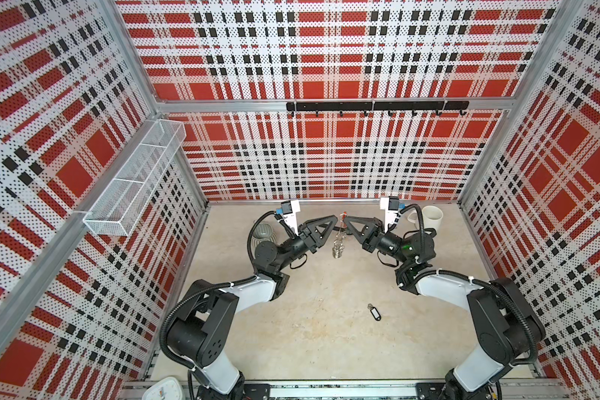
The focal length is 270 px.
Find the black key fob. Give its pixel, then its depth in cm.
(373, 310), 90.9 cm
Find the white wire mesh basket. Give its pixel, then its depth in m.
(160, 146), 0.822 m
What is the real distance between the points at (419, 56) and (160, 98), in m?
0.838
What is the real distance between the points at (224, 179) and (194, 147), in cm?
18.2
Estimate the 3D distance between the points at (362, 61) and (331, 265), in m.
0.685
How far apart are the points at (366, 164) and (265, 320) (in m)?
0.730
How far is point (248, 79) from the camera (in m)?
0.876
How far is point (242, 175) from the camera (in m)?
1.188
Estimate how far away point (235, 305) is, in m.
0.505
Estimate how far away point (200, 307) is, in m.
0.514
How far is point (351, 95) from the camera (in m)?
0.923
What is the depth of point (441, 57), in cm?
83.0
